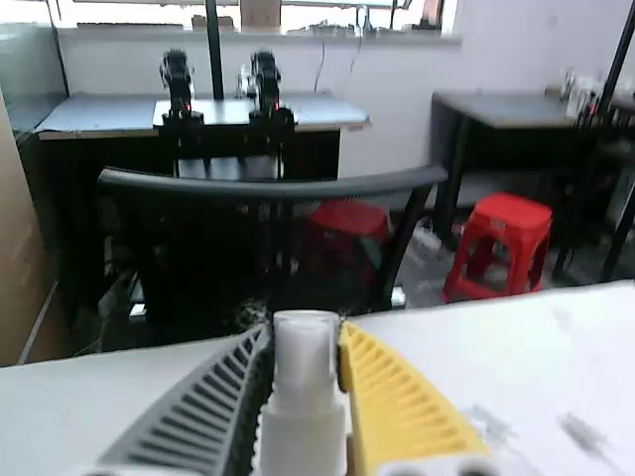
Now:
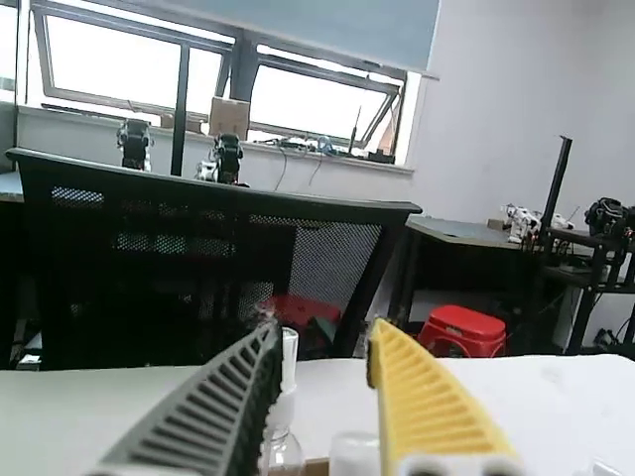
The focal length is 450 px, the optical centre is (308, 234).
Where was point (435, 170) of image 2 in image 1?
[487, 39]
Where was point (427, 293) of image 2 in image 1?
[475, 175]
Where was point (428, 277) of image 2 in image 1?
[476, 159]
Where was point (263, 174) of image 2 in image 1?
[302, 66]
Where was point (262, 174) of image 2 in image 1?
[301, 67]
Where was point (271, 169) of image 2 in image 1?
[309, 60]
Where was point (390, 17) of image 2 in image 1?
out of view
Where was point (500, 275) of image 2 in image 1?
[554, 149]
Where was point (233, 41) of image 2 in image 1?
out of view
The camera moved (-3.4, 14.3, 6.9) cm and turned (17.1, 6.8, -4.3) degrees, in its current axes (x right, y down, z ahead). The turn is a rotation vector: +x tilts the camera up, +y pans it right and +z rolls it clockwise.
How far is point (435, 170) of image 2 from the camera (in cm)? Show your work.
In image 1: (487, 39)
Lens distortion: small
Without the rotation = (487, 39) rotated by (-17.1, -6.8, 4.3) degrees = (425, 199)
Disparity in y = 199 - 170 = 29 px
Pixels from centre = 199 - 234 = -35 px
Depth = (focal length * move down - pixels from centre * move ahead) / disparity = (450 * 14.3 - (-35) * 6.9) / 29 = (6435 - (-241.5)) / 29 = 6676.5 / 29 = 230.2 cm
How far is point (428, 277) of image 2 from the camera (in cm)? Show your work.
In image 1: (476, 159)
Lens distortion: small
Without the rotation = (476, 159) rotated by (-17.1, -6.8, 4.3) degrees = (417, 305)
Disparity in y = 305 - 277 = 28 px
Pixels from centre = 305 - 234 = 71 px
Depth = (focal length * move down - pixels from centre * move ahead) / disparity = (450 * 14.3 - 71 * 6.9) / 28 = (6435 - 489.9) / 28 = 5945.1 / 28 = 212.3 cm
